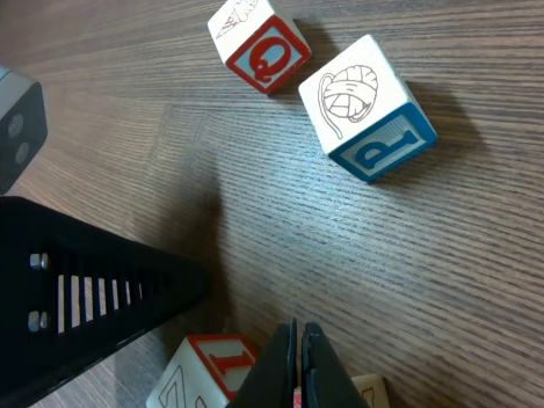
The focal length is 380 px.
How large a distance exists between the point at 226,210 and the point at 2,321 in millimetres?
90

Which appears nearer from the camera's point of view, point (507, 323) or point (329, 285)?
point (507, 323)

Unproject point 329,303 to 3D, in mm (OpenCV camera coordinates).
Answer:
(21, 35, 133)

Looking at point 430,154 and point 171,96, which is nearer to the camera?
point 430,154

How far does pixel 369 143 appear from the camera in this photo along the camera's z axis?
11.4cm

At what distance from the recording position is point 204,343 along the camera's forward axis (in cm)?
13.5

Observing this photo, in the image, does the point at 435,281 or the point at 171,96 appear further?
the point at 171,96

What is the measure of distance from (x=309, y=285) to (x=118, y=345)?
0.076 m

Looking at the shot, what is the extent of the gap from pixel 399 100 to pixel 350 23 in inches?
2.92

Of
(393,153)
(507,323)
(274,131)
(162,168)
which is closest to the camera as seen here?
(507,323)

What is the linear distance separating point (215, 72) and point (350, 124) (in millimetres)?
123

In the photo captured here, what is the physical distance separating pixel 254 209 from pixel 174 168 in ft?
0.219

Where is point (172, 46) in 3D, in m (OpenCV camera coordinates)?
(-0.063, -0.100, 0.244)

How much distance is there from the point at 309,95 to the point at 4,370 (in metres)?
0.123

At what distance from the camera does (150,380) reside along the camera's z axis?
0.596 feet

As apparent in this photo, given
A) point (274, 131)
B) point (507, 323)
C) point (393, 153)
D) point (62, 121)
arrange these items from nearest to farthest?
point (507, 323) → point (393, 153) → point (274, 131) → point (62, 121)

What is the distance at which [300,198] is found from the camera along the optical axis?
152mm

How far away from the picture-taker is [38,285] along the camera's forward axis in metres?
0.131

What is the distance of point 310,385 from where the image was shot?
0.213ft

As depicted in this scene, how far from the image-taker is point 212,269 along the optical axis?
17.4cm

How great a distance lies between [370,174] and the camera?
130mm

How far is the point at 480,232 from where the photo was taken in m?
0.108

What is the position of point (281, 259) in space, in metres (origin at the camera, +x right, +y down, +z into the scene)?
(0.004, 0.022, 0.151)
